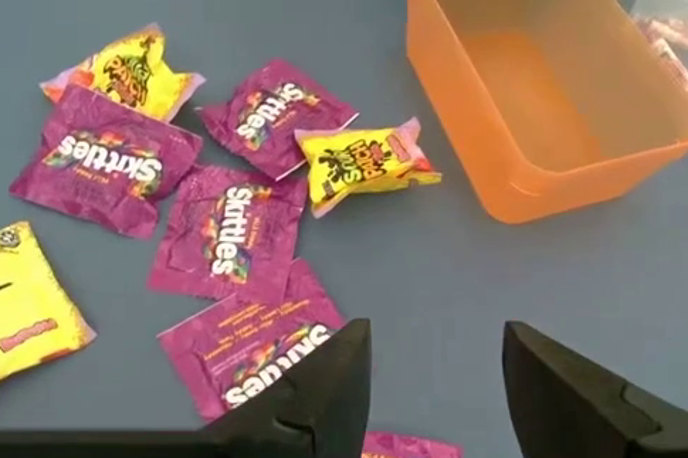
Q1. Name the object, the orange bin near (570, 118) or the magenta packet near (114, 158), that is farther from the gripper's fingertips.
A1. The orange bin.

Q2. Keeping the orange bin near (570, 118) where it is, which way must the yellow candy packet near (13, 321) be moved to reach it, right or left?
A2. Right.

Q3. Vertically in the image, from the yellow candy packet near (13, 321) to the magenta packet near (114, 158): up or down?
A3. Up.

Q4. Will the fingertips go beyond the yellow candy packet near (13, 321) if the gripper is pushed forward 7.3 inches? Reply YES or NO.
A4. YES.

